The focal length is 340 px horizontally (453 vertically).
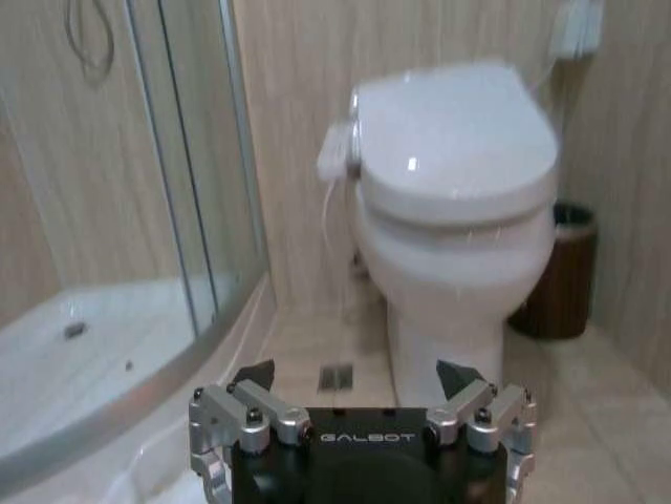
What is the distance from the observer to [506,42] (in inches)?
40.96

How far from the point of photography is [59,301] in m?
1.312

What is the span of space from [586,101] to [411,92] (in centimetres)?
57.1

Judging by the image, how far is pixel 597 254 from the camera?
94.2 cm

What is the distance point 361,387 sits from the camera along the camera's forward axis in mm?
944

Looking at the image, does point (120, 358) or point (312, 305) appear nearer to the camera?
point (120, 358)

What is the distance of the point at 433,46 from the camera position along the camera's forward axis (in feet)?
3.481

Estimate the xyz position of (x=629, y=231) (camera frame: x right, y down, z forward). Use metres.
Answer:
(0.711, -0.047, 0.824)

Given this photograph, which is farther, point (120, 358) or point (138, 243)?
point (138, 243)

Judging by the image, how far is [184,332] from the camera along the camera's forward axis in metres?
1.043

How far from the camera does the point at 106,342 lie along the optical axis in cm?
108.0

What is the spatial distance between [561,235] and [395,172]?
22.46 inches

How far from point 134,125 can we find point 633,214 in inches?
58.60

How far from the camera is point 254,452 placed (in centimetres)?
11.7

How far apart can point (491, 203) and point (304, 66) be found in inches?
32.24

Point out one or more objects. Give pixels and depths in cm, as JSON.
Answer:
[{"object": "small dark bin", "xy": [555, 275], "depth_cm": 90.3}]

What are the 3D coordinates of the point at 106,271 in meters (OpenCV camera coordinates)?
(-0.909, 0.041, 1.321)

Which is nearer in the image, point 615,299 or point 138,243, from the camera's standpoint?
point 615,299
